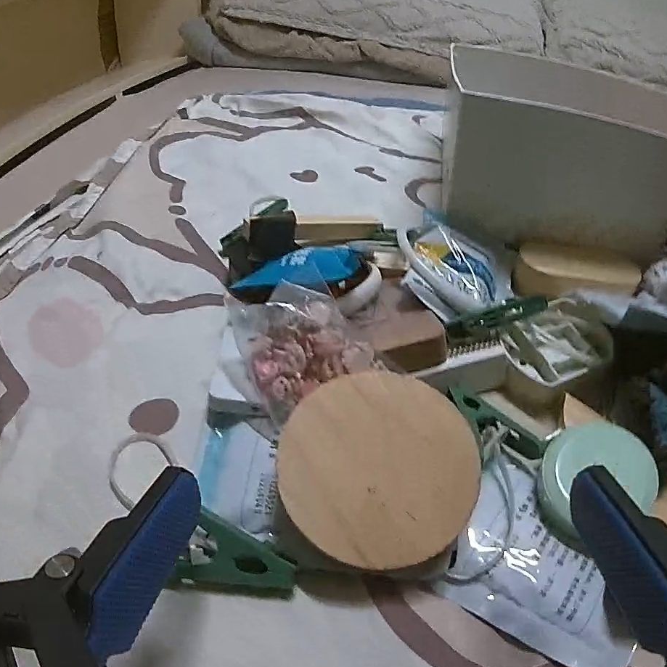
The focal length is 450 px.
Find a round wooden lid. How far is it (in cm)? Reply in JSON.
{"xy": [379, 472], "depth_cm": 13.4}
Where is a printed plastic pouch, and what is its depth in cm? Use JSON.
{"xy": [538, 588], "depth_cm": 12.9}
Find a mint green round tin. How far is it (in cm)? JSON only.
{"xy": [591, 445], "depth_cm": 15.6}
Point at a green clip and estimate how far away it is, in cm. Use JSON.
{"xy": [234, 562], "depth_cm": 12.1}
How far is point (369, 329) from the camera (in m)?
0.19
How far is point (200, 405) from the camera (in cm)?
17.8
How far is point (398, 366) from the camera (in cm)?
18.3
